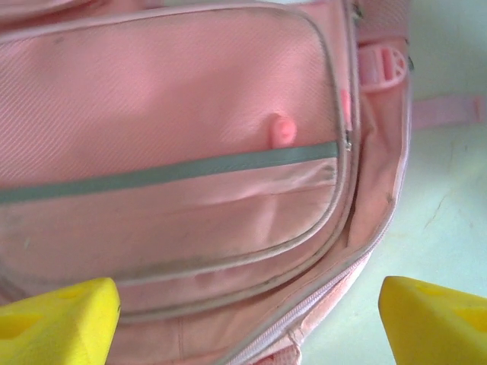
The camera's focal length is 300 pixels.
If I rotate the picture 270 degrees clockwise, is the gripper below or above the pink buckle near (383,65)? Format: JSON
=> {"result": "below"}
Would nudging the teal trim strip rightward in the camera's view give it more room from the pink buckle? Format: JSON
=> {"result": "no"}
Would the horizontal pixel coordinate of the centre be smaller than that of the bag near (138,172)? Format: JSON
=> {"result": "no"}
